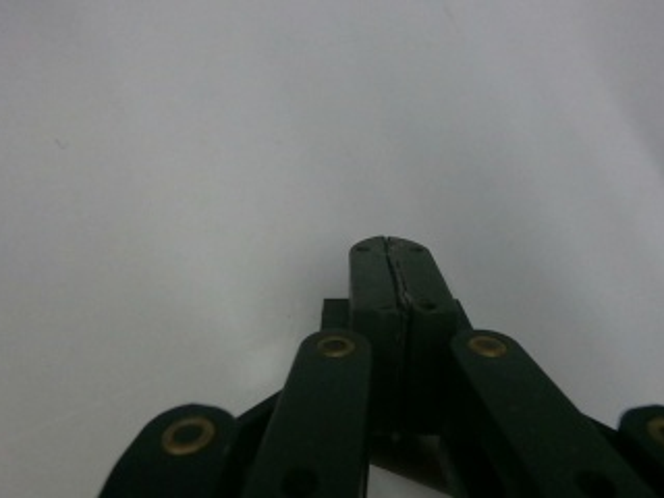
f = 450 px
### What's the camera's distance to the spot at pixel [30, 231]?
12.0 cm

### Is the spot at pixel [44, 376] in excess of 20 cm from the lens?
No

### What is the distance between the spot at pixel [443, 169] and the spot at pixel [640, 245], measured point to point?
5.8 cm

